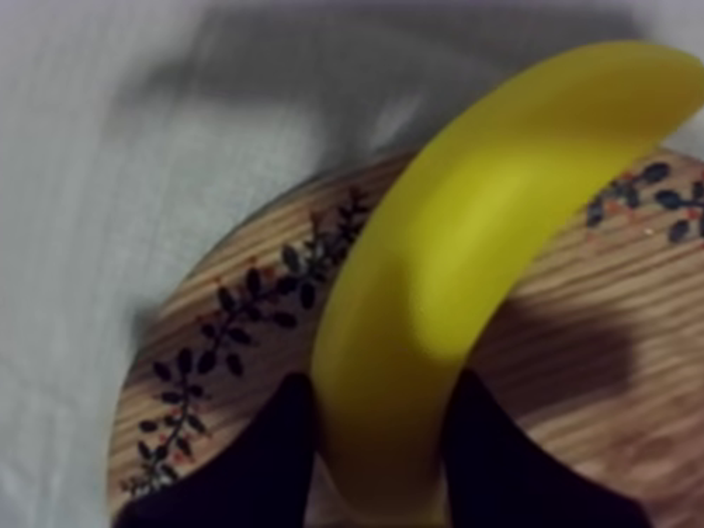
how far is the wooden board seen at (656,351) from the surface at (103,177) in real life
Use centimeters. 19.5 centimeters.
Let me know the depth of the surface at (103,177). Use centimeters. 18.0 centimeters.
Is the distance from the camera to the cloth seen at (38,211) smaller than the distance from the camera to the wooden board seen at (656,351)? No.
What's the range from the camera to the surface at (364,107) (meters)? 0.161 meters.
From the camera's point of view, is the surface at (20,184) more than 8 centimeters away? Yes.
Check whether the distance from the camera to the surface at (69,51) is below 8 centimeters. No.
